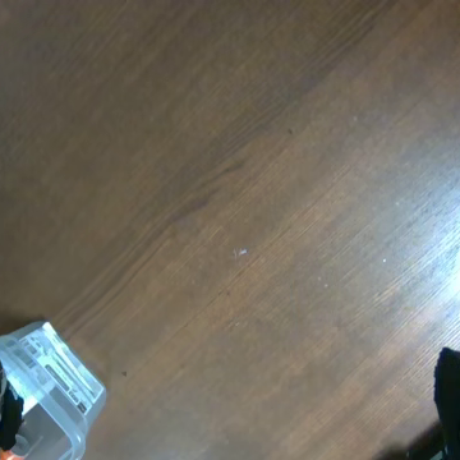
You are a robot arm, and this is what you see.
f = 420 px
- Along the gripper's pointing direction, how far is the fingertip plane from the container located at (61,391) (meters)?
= 0.207
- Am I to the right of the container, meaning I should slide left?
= yes
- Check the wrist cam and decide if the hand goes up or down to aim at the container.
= down
